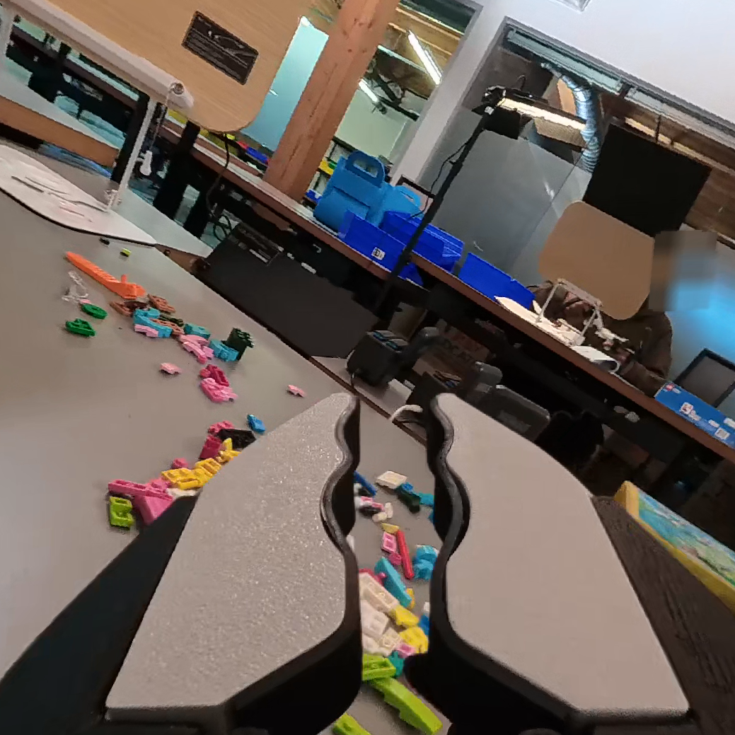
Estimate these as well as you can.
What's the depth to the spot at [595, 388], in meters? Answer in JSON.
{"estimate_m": 1.73}
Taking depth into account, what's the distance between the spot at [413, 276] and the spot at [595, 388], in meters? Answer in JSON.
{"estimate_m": 0.78}
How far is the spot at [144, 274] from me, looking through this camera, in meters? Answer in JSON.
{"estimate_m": 0.59}
